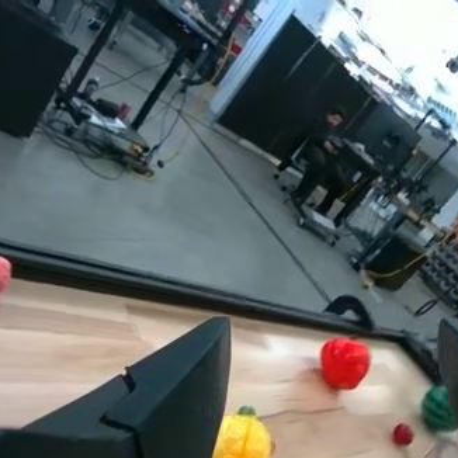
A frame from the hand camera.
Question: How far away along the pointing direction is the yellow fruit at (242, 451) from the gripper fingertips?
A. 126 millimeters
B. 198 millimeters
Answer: A

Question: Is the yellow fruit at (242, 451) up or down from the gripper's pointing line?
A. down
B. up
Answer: A

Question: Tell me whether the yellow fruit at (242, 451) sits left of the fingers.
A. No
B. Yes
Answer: B

